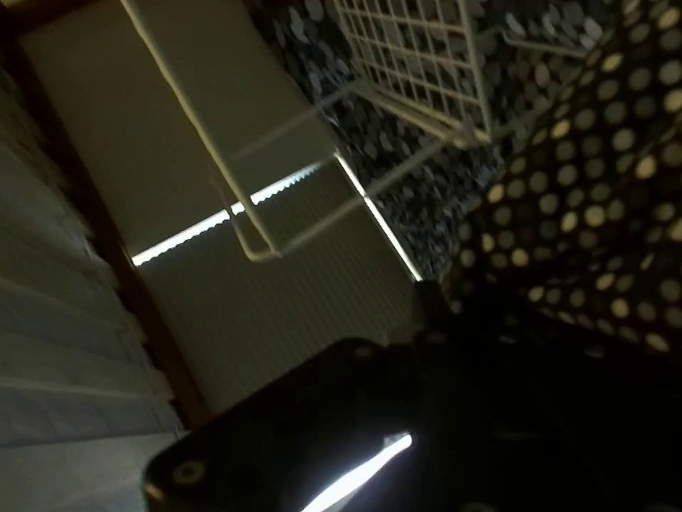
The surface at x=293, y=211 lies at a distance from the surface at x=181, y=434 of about 0.60 m.
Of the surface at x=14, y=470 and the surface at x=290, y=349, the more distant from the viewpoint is the surface at x=290, y=349.
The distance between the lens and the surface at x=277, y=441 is 0.09 m.
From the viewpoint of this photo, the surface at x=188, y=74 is 1.47 m away.
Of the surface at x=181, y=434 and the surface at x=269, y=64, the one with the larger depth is the surface at x=269, y=64.
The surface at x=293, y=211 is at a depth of 1.37 m.
